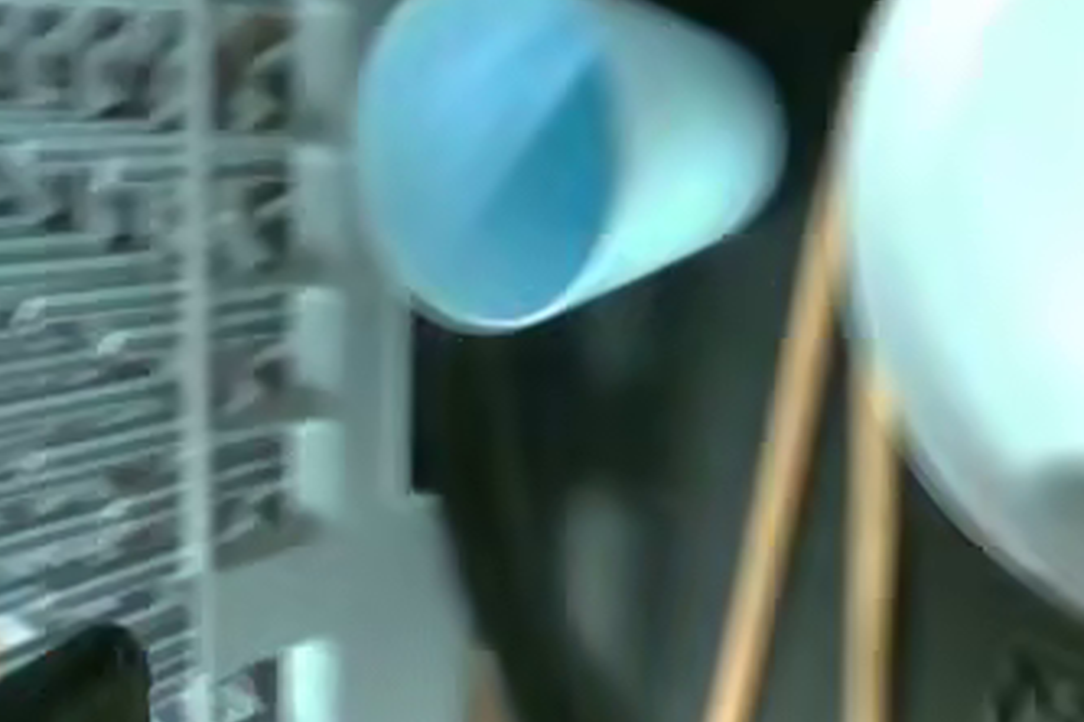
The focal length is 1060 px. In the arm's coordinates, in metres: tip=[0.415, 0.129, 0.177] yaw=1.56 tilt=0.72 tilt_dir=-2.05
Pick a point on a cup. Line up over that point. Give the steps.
Cup: pixel (571, 121)
Spot straight below the gripper: (1061, 375)
Offset right in the picture ≈ -0.109 m
Offset up in the picture ≈ 0.057 m
Picture right, in the arm's axes = (cos(yaw), sin(yaw)) = (cos(1.56), sin(1.56)) = (0.011, 1.000)
Picture up, in the arm's axes = (-sin(yaw), cos(yaw)) = (-1.000, 0.011)
Move = offset right * picture right + offset up * picture up = -0.109 * (0.011, 1.000) + 0.057 * (-1.000, 0.011) = (-0.058, -0.108) m
Target = tip + move = (0.415, 0.129) + (-0.058, -0.108) = (0.357, 0.021) m
Length of the move = sqrt((-0.058)^2 + (-0.108)^2) = 0.123 m
Lined up to begin with (within 0.02 m)? 0.123 >= 0.02, so no
